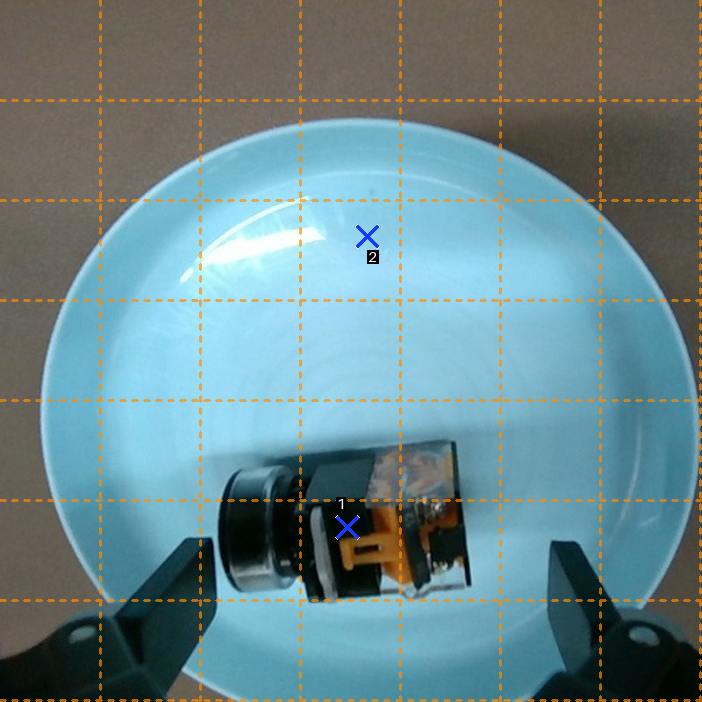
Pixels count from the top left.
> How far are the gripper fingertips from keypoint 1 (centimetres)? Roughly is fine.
approximately 3 cm
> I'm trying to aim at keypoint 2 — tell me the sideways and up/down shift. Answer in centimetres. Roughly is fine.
0 cm to the left, 10 cm up
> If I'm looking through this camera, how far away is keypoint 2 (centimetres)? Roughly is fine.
approximately 16 cm
